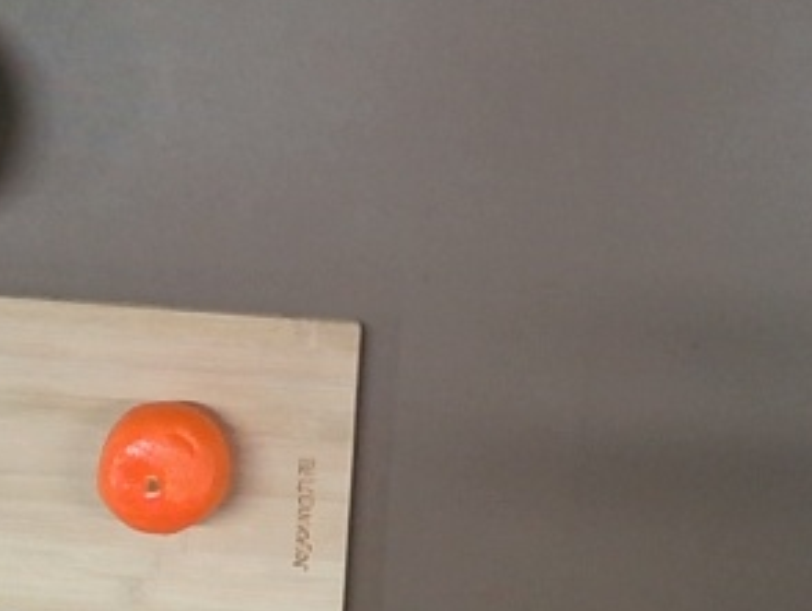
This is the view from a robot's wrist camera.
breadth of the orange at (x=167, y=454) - 7.3 centimetres.
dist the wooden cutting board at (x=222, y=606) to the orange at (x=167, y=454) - 12.4 centimetres.
